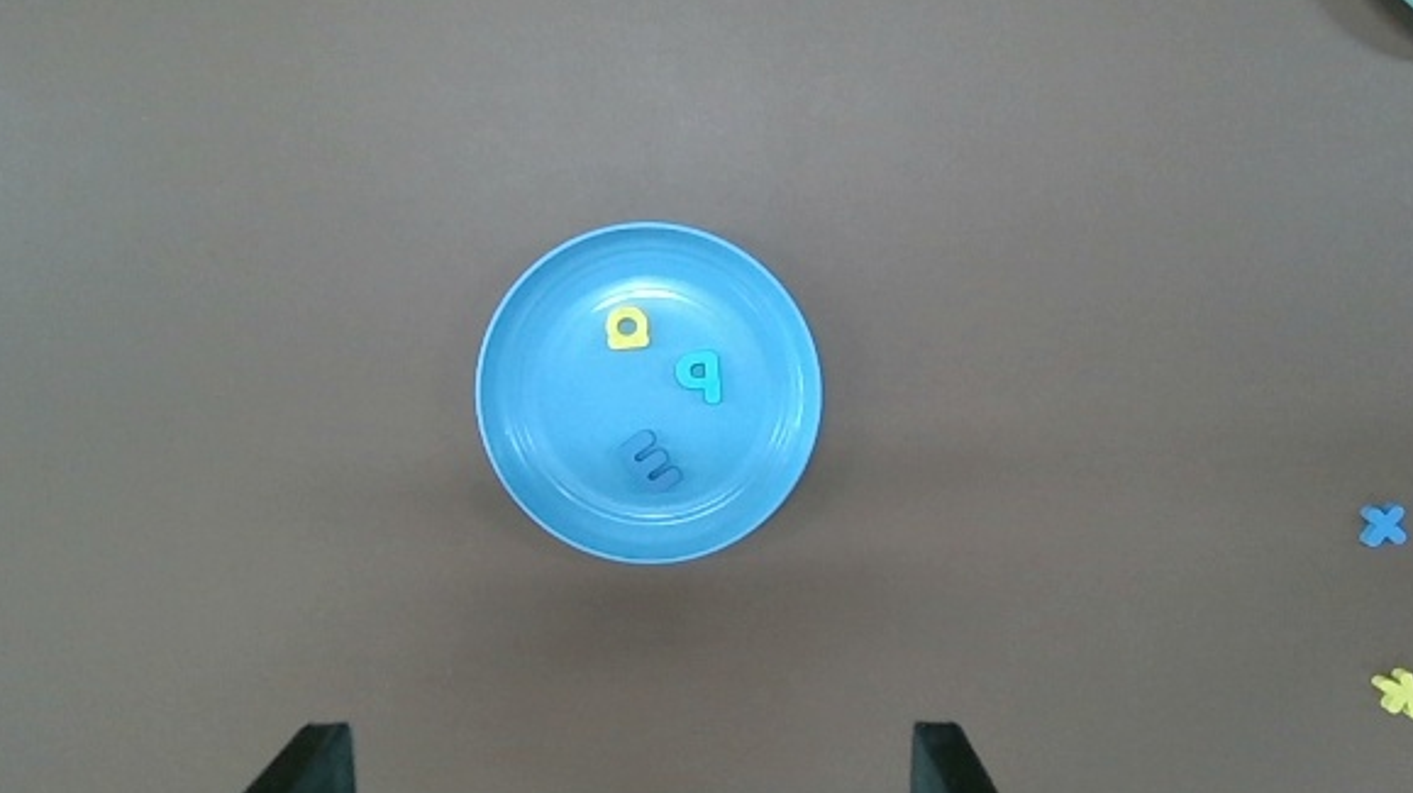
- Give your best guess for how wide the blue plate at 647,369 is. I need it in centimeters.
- The real-world width of the blue plate at 647,369 is close to 19.7 centimetres.
